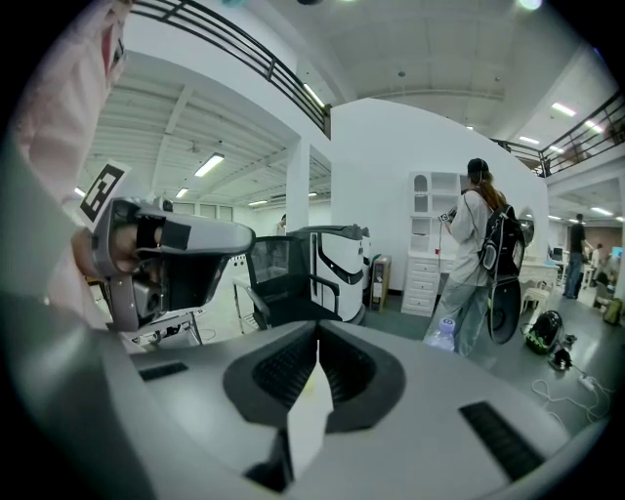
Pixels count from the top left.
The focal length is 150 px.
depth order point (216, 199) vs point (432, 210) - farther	point (216, 199)
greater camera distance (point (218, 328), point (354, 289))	point (218, 328)
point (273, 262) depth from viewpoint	109 cm
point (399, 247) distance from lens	207 cm
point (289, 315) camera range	95 cm
